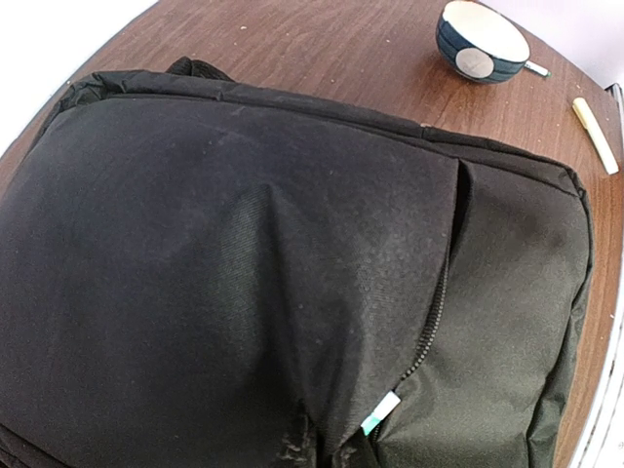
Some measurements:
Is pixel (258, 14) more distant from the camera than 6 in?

yes

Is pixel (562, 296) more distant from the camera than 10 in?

no

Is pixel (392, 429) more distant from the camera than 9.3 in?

no

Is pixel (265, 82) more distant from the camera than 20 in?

no

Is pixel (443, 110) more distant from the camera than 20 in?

no

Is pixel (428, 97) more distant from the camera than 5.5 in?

yes

